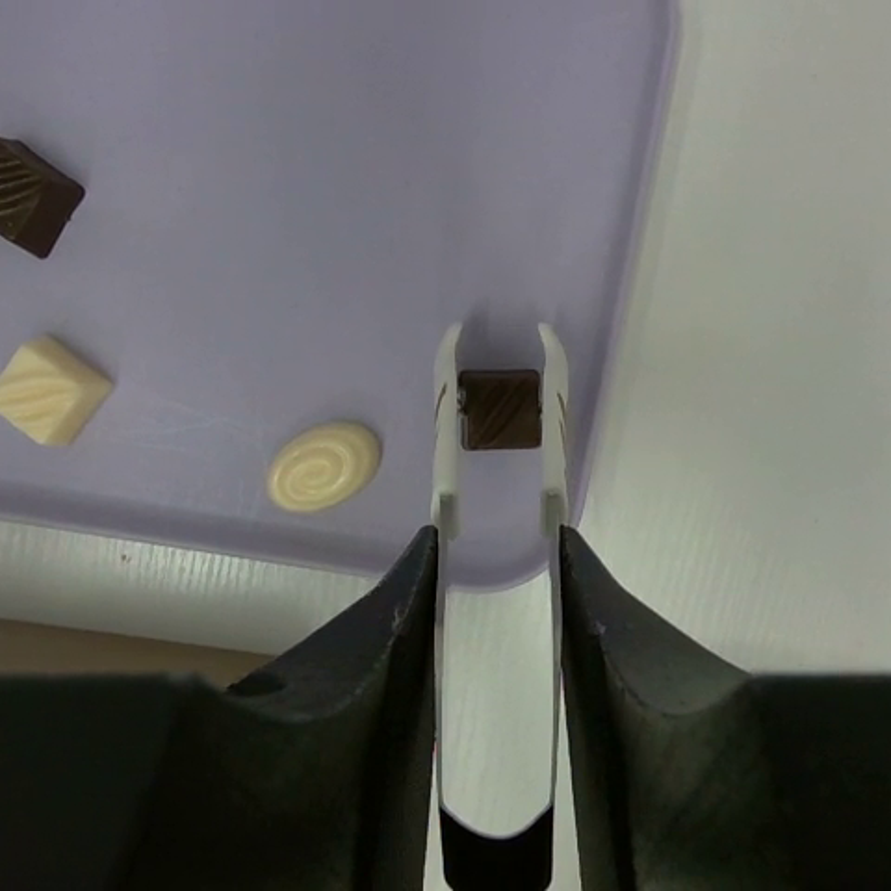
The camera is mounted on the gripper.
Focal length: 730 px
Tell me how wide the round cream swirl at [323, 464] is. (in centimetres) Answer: About 3 cm.
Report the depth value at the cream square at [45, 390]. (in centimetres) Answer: About 22 cm.
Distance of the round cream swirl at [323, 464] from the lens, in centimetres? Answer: About 23 cm.
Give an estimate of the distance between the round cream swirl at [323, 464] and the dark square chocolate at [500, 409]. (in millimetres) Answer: About 60 mm.
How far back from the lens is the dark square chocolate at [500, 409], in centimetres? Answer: About 23 cm.
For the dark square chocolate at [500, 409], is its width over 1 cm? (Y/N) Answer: Y.
